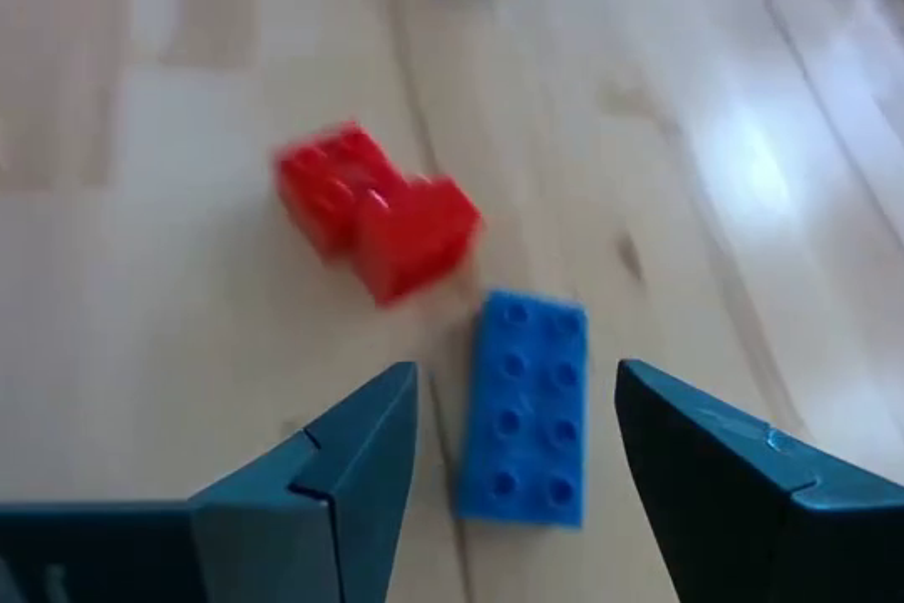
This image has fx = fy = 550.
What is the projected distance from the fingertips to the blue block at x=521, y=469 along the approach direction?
0.025 metres from the fingertips.
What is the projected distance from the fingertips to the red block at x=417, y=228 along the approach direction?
0.055 metres from the fingertips.
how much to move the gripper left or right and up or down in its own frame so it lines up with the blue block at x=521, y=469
It's 0.001 metres to the right and 0.040 metres down.
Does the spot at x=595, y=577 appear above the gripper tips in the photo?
No.
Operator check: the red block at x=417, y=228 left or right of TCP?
Left, that's it.
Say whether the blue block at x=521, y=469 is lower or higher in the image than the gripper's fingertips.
In the image, the blue block at x=521, y=469 appears lower than the gripper's fingertips.
